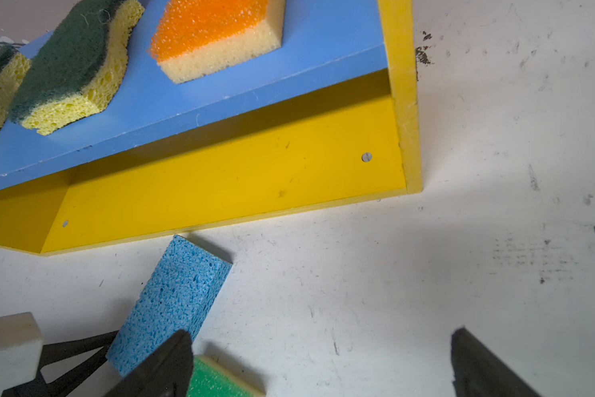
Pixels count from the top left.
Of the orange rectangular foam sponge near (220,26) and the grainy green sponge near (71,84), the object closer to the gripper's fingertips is the orange rectangular foam sponge.
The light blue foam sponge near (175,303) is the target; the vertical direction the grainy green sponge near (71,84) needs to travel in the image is down.
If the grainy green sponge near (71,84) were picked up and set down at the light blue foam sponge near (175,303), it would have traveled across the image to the right.
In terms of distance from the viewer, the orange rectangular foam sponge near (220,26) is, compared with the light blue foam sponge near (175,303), closer.
